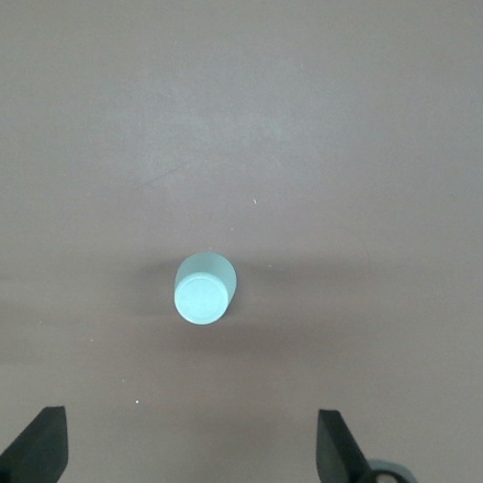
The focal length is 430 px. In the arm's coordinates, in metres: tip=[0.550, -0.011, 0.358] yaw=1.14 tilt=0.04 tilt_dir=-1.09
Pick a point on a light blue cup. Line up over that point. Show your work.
Light blue cup: at (205, 279)
Going straight down, the gripper lands at: (217, 283)
Error right in the picture ≈ -0.012 m
Error up in the picture ≈ 0.004 m
Picture right, in the arm's axes = (cos(yaw), sin(yaw)) = (cos(1.14), sin(1.14)) = (0.418, 0.909)
Picture up, in the arm's axes = (-sin(yaw), cos(yaw)) = (-0.909, 0.418)
Move = error right × picture right + error up × picture up = -0.012 × (0.418, 0.909) + 0.004 × (-0.909, 0.418) = (-0.009, -0.009) m
New position = tip + move = (0.550, -0.011) + (-0.009, -0.009) = (0.541, -0.020) m
Length of the move = √((-0.009)² + (-0.009)²) = 0.013 m
Lined up already (within 0.02 m)? 0.013 < 0.02, so yes
